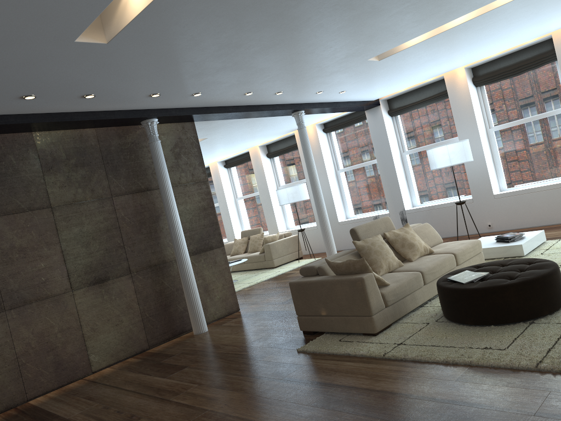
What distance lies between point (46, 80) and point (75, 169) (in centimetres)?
171

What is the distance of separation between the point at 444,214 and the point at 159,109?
19.2ft

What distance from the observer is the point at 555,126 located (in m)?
8.12

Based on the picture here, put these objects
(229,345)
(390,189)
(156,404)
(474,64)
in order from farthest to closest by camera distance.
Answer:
1. (390,189)
2. (474,64)
3. (229,345)
4. (156,404)

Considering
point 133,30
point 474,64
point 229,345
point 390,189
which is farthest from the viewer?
point 390,189

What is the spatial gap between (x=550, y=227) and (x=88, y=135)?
720 centimetres

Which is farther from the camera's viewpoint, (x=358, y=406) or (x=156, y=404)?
(x=156, y=404)

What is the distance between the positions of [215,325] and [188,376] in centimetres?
198

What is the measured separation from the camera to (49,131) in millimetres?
5766

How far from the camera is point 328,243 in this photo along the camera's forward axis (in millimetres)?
8462

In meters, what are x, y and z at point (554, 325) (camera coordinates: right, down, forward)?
(2.11, 0.89, 3.74)

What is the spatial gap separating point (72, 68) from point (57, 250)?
2328 mm

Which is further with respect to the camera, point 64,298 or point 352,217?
point 352,217

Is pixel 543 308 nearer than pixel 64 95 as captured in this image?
Yes

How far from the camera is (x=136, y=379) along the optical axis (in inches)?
199

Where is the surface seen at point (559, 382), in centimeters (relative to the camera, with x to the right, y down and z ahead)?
(167, 103, 291)

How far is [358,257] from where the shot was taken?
17.9 feet

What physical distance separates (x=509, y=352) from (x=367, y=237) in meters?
2.51

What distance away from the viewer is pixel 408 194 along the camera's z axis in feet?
33.4

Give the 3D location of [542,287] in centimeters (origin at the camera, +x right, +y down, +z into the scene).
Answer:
(213, 63, 396)

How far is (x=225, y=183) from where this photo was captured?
14.1 m

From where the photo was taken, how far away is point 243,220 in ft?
46.6

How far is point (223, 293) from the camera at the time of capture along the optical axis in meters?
7.11
